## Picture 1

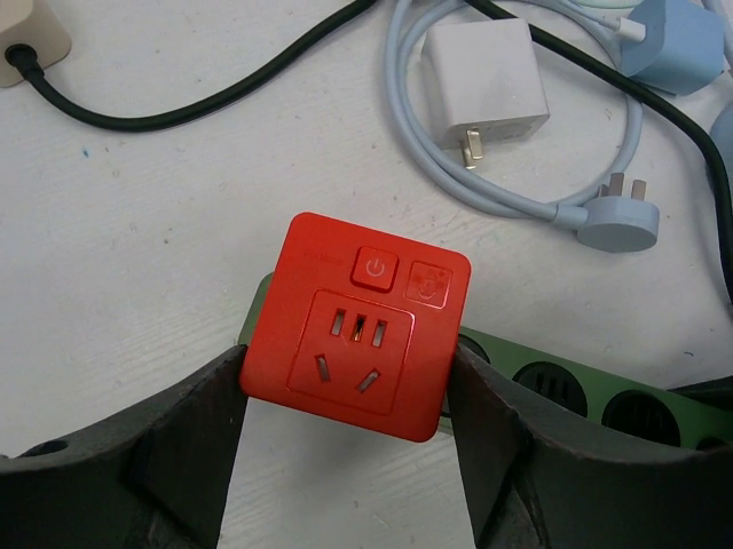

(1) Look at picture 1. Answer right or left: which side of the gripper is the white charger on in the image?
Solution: Right.
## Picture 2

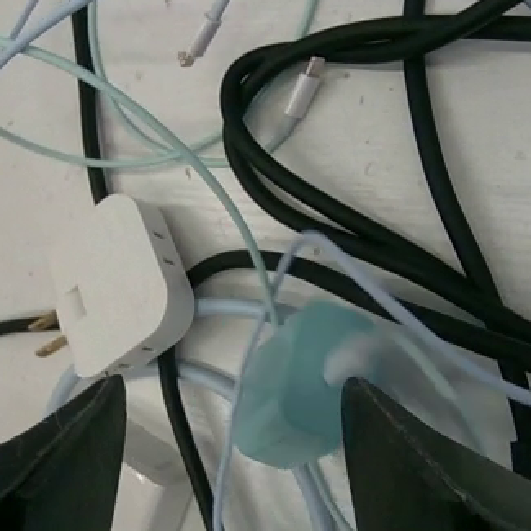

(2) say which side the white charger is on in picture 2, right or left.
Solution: Left.
